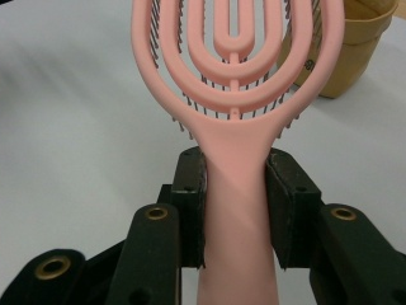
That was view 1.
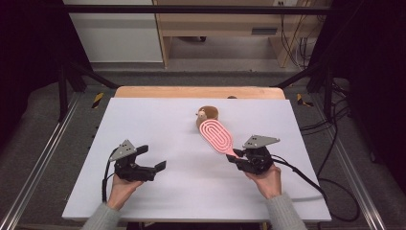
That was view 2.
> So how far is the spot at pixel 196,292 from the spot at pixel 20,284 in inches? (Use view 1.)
It comes to 5.3 inches.
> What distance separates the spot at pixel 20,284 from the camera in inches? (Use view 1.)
It's about 2.1 inches away.
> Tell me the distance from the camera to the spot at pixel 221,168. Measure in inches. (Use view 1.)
3.5 inches from the camera.
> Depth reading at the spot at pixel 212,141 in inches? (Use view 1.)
About 3.6 inches from the camera.
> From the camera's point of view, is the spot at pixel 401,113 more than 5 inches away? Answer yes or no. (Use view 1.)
Yes.
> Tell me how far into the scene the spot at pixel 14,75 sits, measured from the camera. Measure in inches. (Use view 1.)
It's roughly 12.5 inches from the lens.
